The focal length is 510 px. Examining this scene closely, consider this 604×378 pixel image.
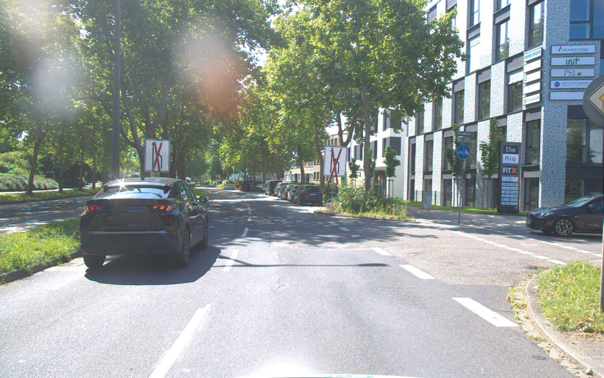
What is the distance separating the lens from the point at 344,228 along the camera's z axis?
18171 millimetres

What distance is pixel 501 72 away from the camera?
36388 mm

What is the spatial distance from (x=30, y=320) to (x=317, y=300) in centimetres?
345

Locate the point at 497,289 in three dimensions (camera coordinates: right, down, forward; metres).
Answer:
(2.91, 1.50, 7.75)

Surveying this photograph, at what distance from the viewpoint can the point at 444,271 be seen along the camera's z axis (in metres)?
9.37

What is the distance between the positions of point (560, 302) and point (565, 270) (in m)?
3.58

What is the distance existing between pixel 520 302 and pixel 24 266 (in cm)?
782

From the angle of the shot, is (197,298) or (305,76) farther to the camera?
(305,76)

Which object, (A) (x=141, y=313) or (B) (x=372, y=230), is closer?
(A) (x=141, y=313)

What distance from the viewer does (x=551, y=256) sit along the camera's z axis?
12.0m

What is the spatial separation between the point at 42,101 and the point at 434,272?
126 feet

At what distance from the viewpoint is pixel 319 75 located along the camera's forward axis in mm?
32920

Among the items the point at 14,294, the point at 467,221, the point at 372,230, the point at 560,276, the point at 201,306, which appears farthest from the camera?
the point at 467,221

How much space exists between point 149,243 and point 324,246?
591 cm

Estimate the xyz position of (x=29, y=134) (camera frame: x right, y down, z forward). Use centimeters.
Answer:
(-2826, -503, 5163)

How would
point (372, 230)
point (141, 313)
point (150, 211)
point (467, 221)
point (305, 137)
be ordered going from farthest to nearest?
point (305, 137) > point (467, 221) > point (372, 230) > point (150, 211) > point (141, 313)

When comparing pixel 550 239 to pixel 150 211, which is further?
pixel 550 239

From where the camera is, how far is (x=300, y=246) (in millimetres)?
13142

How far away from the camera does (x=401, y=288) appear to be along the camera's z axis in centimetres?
773

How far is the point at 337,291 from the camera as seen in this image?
7.49m

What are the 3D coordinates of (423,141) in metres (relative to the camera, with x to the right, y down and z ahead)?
(11.45, -4.09, 49.73)

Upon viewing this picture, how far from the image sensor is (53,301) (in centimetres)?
672

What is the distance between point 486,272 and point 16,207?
31471mm
